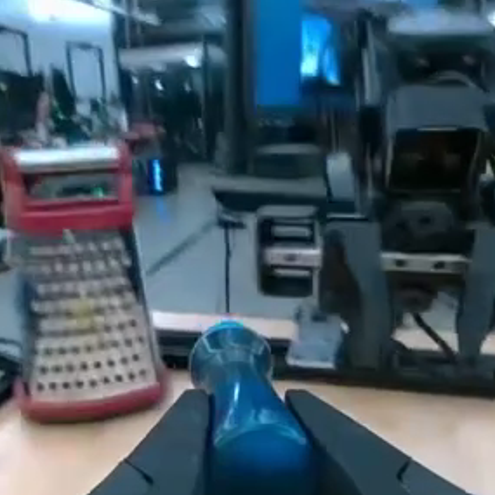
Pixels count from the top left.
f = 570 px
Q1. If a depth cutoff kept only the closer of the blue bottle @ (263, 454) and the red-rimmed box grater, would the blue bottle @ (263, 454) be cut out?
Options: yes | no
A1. no

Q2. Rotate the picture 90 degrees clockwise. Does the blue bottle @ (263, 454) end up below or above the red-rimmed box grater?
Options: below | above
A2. below

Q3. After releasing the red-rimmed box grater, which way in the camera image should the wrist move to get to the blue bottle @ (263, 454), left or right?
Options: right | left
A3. right

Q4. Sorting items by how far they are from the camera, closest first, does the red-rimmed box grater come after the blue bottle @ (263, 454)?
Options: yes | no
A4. yes

